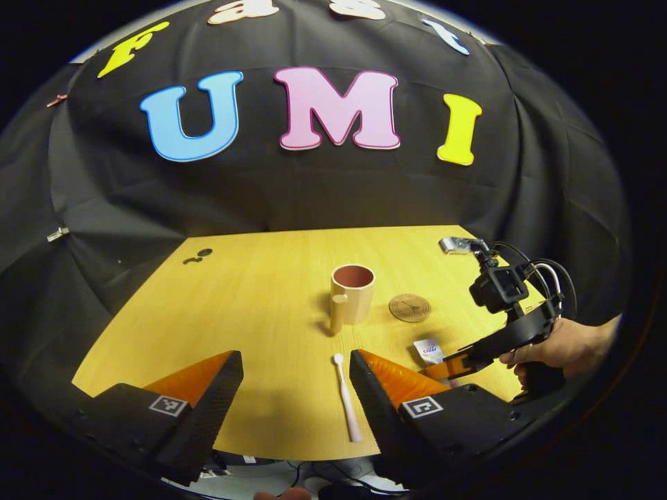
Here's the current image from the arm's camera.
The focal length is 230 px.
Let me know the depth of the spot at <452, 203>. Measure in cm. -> 73.1 centimeters.
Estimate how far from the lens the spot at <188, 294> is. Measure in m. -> 0.436 meters.
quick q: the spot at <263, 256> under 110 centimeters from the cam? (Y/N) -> Y.
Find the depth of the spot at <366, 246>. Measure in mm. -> 659 millimeters.
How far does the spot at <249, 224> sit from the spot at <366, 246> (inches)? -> 15.5 inches.
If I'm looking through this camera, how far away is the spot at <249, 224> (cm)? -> 70.7 centimeters.
